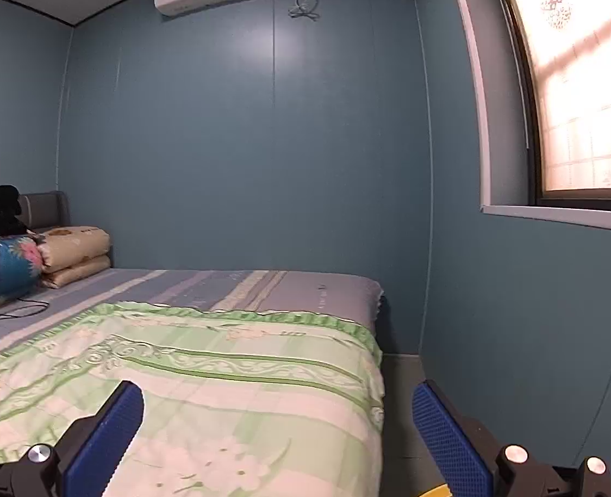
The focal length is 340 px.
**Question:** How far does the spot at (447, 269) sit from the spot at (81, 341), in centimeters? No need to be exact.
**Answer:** 139

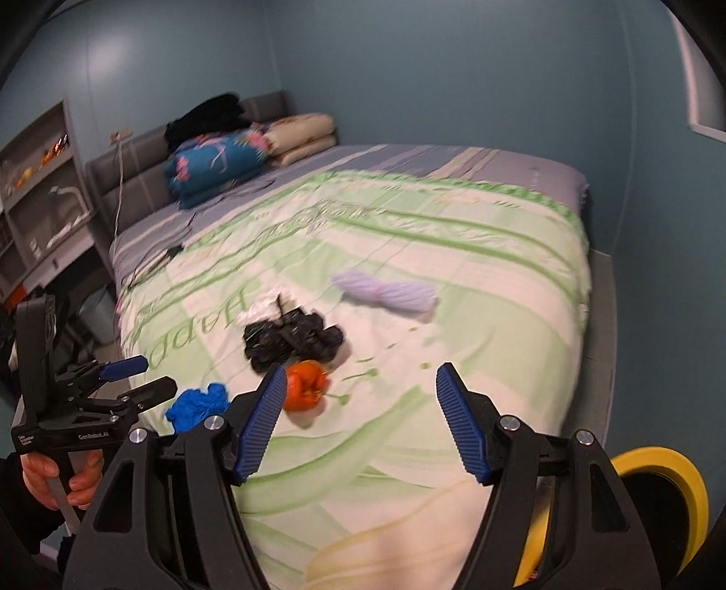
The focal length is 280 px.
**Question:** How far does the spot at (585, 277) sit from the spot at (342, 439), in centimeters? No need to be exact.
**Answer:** 54

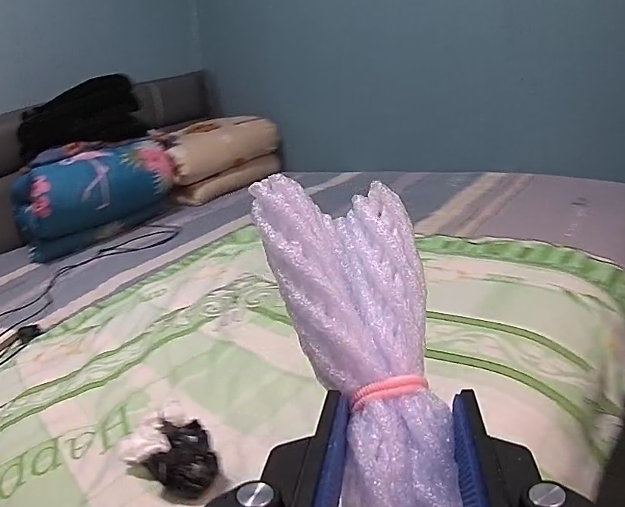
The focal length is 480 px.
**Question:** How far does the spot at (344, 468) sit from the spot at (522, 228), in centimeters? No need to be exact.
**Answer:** 109

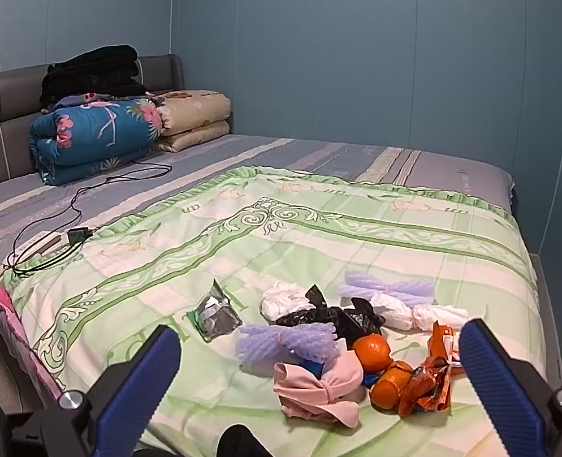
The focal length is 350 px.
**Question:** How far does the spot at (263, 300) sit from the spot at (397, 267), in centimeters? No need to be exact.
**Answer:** 26

